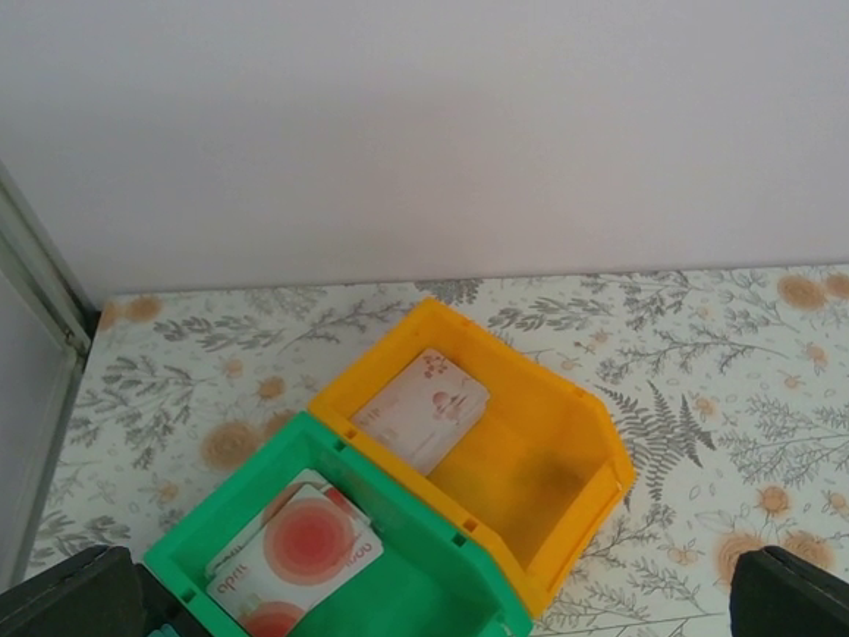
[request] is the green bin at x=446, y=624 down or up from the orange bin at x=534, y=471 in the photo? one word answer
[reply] Down.
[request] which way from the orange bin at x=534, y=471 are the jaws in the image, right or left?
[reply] Left.
